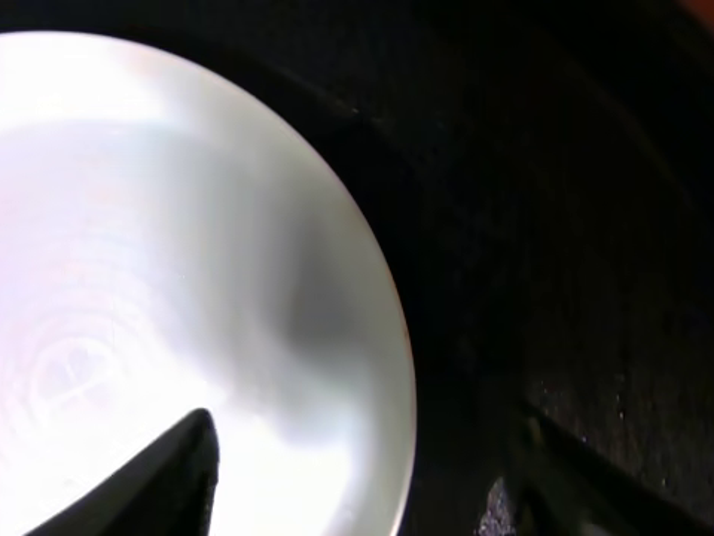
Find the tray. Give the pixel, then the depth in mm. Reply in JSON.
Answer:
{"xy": [588, 268], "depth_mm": 137}

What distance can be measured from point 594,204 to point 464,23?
63 millimetres

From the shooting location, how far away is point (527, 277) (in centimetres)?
13.7

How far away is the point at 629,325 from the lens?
0.449ft

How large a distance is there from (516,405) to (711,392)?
0.054 m

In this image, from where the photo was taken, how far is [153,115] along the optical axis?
0.133 meters

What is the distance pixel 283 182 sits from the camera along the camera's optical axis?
132 millimetres

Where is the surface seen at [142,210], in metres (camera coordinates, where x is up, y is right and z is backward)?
(0.016, -0.061, -0.135)

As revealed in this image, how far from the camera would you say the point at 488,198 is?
137mm

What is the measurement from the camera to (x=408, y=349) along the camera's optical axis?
0.133 meters

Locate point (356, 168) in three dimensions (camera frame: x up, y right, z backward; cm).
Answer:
(2.8, 0.0, -13.7)

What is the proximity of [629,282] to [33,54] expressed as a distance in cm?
17.5

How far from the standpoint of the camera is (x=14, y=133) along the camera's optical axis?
0.134m

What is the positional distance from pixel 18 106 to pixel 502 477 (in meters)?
0.171

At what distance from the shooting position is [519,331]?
13.7cm
